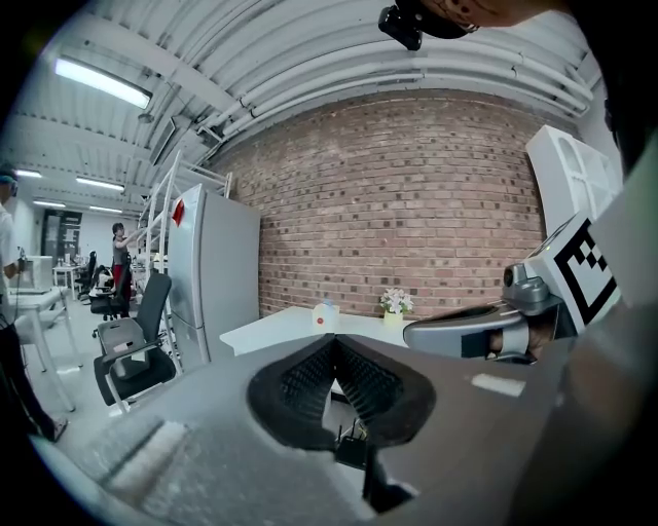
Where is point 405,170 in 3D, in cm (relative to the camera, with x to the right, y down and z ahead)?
(46.5, -57.1, 84.5)

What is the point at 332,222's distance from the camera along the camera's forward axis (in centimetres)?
101.5

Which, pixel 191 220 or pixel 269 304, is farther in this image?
pixel 269 304

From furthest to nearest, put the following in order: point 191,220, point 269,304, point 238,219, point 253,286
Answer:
point 269,304
point 253,286
point 238,219
point 191,220

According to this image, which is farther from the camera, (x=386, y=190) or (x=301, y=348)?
(x=386, y=190)

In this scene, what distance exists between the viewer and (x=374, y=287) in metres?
0.920

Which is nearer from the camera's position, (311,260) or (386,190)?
(386,190)

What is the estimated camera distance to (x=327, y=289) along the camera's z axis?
1.026 m

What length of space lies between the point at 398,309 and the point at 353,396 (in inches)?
28.08

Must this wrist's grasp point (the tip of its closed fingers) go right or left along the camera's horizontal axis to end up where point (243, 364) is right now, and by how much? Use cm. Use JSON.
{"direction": "left", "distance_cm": 4.8}

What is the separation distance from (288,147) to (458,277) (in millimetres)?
1607

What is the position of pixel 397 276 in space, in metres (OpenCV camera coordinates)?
(0.387, 0.098, 0.873)

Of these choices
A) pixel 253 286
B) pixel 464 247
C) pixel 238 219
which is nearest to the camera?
pixel 464 247

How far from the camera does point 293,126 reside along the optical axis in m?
1.150

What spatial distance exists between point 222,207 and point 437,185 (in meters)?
1.330

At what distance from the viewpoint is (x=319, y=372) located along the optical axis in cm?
7.8

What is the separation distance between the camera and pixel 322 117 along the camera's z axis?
104.8 centimetres

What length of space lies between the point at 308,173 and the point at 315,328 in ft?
3.493

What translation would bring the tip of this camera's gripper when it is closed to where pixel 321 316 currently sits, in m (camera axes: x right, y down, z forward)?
(-0.058, 0.221, 0.612)

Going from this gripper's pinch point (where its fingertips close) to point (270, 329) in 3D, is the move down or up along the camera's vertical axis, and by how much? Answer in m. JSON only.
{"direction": "down", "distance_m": 0.288}

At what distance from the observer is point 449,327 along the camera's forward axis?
0.330 ft

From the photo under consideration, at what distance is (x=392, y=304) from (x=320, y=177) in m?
0.965

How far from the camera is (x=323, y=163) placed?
3.414 ft

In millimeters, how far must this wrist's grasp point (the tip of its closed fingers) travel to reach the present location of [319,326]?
661

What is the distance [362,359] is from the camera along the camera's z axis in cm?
7.2

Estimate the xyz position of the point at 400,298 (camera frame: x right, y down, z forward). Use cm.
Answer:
(35.6, 19.9, 75.5)

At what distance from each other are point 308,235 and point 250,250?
0.455 m
